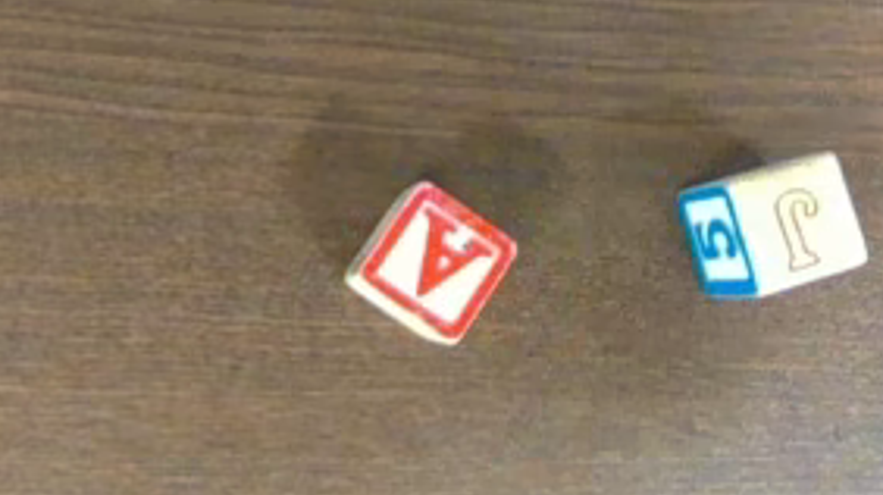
| the red-faced cube at 427,270 grasp width | 31 mm. |
